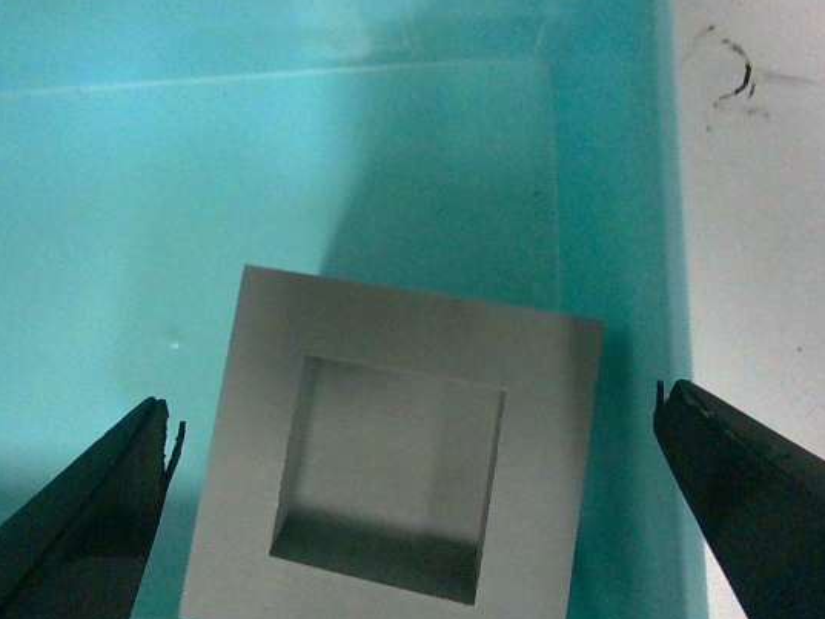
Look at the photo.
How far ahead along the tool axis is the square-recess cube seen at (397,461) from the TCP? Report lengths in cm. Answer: 3.8
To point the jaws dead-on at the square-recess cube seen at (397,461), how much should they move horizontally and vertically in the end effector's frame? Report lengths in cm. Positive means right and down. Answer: (0.7, 5.6)
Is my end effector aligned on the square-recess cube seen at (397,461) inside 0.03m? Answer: No.
